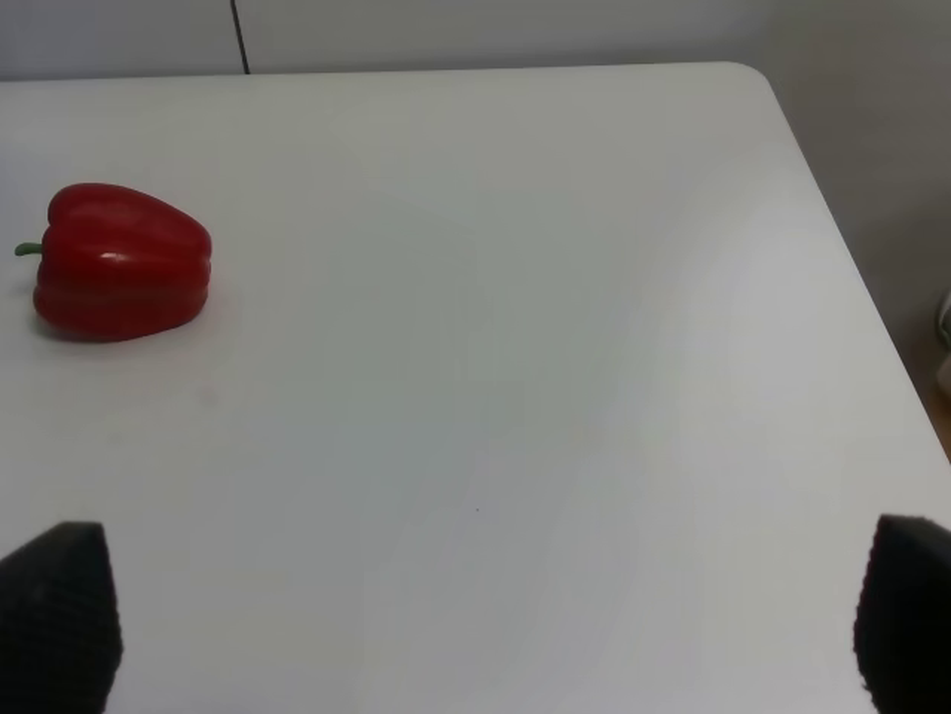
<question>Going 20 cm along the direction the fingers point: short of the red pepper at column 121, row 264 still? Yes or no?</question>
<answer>Yes</answer>
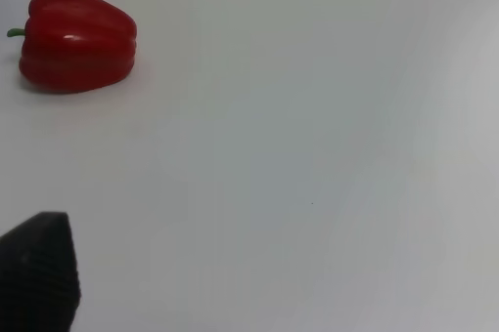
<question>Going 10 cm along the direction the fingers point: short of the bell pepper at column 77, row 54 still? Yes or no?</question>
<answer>Yes</answer>
